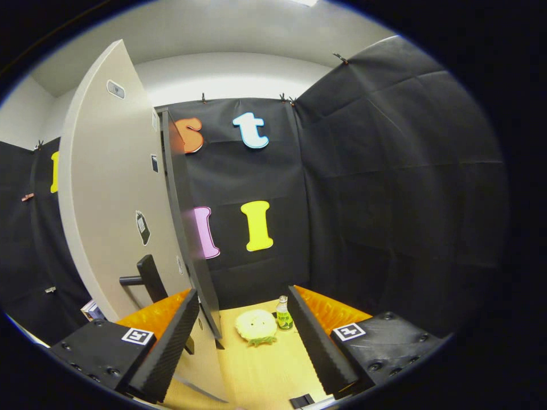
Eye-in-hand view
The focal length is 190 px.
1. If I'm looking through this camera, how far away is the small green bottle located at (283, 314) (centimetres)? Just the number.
57.7
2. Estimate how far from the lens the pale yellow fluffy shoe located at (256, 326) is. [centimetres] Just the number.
56.6
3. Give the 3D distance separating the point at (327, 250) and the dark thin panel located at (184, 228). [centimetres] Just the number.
90.2
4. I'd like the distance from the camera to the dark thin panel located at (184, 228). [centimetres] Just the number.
45.4
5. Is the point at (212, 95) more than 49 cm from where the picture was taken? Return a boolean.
True
